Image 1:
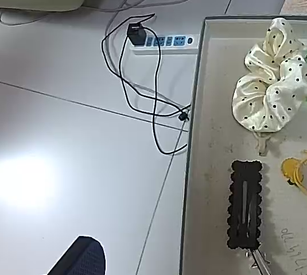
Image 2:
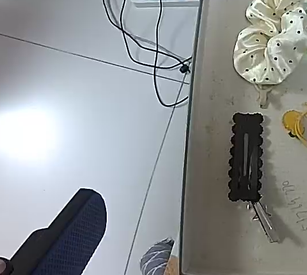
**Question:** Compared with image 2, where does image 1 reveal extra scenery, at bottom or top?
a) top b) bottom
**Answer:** a

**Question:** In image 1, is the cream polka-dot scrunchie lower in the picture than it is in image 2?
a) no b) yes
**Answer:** b

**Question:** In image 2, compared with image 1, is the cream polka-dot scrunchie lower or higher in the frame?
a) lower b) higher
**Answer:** b

